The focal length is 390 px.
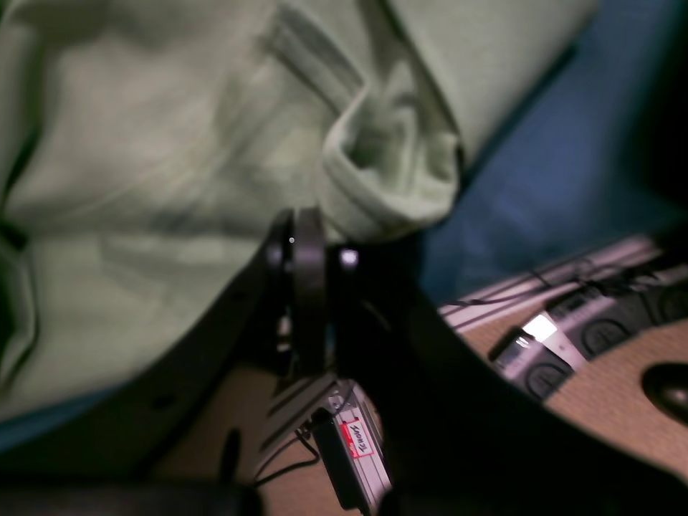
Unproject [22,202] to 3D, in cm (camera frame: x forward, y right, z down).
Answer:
(14.0, -12.1, -2.1)

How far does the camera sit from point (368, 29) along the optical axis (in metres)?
0.108

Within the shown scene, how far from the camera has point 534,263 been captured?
0.104m

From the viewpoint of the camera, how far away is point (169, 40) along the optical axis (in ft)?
0.421

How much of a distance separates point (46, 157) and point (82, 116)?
0.021 m

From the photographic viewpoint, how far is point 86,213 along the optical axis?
138mm

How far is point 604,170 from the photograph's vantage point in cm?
9.7

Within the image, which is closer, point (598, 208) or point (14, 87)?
point (598, 208)

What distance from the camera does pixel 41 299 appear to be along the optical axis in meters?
0.144

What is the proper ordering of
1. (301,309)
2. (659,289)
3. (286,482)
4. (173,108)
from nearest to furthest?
1. (301,309)
2. (173,108)
3. (659,289)
4. (286,482)

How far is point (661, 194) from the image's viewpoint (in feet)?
0.307

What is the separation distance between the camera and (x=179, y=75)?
0.130m

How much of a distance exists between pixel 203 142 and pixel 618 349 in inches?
33.04

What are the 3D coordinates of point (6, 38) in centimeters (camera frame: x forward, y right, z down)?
(13.5, -12.3, -8.0)

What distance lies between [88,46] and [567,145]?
158 millimetres

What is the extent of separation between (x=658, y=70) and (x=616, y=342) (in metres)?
0.738

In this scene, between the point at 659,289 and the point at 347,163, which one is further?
the point at 659,289

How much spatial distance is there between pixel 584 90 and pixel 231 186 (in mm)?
100

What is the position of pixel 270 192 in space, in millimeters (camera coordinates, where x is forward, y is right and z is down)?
(122, -23, -21)

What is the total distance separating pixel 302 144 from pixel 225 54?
0.041m

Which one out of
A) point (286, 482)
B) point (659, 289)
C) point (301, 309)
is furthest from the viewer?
point (286, 482)

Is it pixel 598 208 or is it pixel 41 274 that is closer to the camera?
pixel 598 208

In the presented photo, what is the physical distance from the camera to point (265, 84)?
0.392 ft
